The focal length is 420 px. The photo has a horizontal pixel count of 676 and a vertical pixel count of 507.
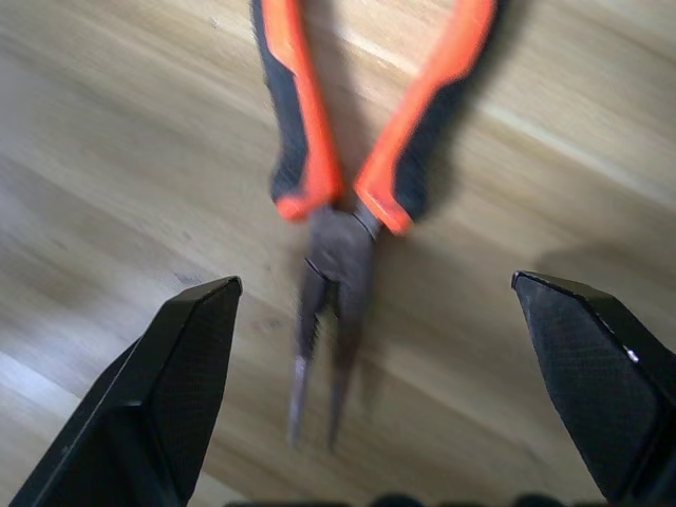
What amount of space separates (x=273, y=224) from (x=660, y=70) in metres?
0.115

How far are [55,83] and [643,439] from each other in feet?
0.555

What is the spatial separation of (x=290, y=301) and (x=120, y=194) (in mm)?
62

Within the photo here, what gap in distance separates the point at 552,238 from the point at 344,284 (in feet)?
0.192

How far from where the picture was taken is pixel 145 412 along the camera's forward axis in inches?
2.35

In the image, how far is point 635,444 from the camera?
2.48 inches

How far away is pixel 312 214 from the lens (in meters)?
0.112

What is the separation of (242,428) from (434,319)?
6.6 centimetres

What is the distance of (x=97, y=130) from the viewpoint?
0.128 meters

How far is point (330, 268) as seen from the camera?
0.111 metres

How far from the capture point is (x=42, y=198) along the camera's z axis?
12.9 cm

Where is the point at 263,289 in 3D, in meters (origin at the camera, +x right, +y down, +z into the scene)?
(-0.020, 0.011, 0.123)

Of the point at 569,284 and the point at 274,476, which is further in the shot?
the point at 274,476

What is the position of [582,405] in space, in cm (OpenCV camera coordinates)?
(4.6, 2.8, 7.6)

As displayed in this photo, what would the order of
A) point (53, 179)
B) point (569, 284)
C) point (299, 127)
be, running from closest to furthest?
point (569, 284) → point (299, 127) → point (53, 179)

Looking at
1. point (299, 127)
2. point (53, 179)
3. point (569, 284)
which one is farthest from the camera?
point (53, 179)

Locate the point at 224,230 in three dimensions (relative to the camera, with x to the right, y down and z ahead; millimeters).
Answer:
(-32, -7, 124)

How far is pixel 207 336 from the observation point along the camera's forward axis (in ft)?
0.268

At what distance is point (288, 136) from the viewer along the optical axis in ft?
0.363

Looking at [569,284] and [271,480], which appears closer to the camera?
[569,284]

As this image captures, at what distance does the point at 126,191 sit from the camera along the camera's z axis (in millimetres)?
127
